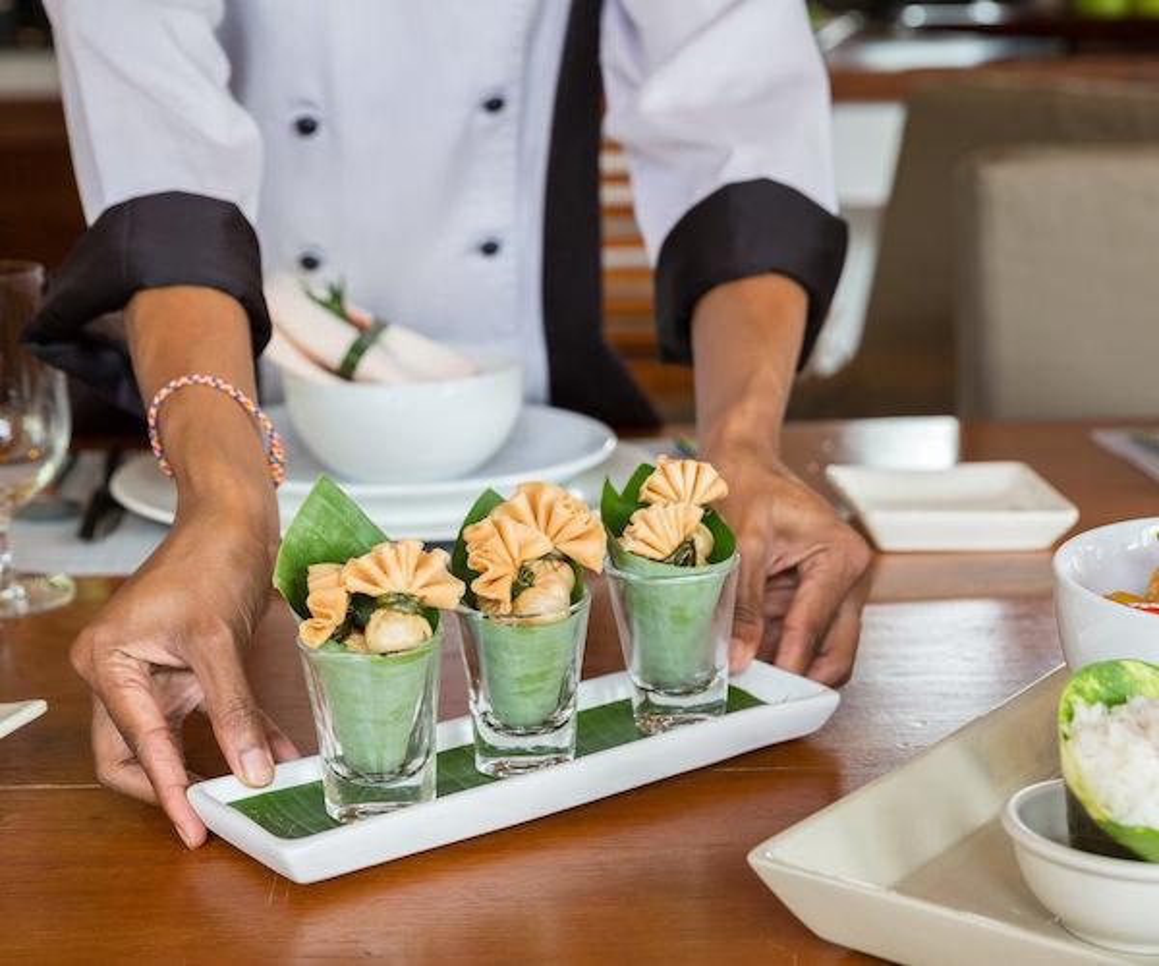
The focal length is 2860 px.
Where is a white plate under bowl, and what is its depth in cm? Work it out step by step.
Location: (408, 503)
Edge pixels: (118, 499), (613, 449)
Span in pixels = √((613 - 118)² + (499 - 449)²) = 498 px
Physical span ≈ 26.7 cm
Distance from the camera = focal length × physical span / span in pixels = 2860 × 26.7 / 498 = 153.3 cm
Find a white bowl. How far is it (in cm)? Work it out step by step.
Location: (408, 424)
Edge pixels: (298, 431), (518, 414)
Span in pixels = √((518 - 298)² + (431 - 414)²) = 221 px
Physical span ≈ 11.6 cm
Distance from the camera = focal length × physical span / span in pixels = 2860 × 11.6 / 221 = 150.1 cm
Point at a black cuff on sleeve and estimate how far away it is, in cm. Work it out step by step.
Location: (136, 267)
Edge pixels: (31, 352), (244, 217)
Span in pixels = √((244 - 31)² + (352 - 217)²) = 252 px
Physical span ≈ 12.4 cm
Distance from the camera = focal length × physical span / span in pixels = 2860 × 12.4 / 252 = 140.7 cm
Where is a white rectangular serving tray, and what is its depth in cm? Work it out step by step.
Location: (518, 791)
Edge pixels: (223, 837), (837, 704)
Span in pixels = √((837 - 223)² + (837 - 704)²) = 628 px
Physical span ≈ 25.2 cm
Distance from the camera = focal length × physical span / span in pixels = 2860 × 25.2 / 628 = 114.8 cm
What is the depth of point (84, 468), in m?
1.654
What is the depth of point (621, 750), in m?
1.162
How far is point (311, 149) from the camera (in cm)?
166.7
